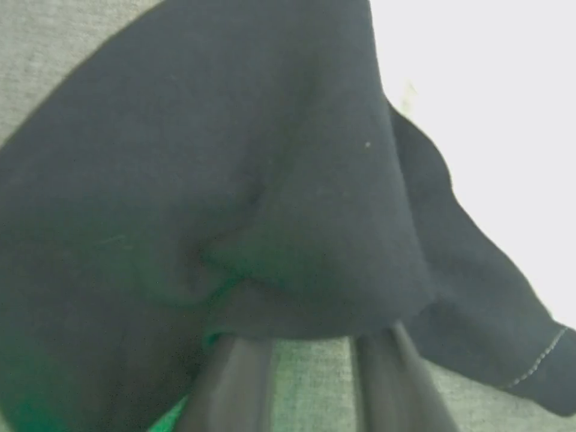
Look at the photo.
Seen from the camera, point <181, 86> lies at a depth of 9.6 centimetres.
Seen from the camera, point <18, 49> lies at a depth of 9.2 centimetres.
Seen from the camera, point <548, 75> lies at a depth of 12.6 centimetres.
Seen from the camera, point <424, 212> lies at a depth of 10.2 centimetres.
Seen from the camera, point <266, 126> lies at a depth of 9.8 centimetres.
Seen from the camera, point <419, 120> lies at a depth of 10.8 centimetres.
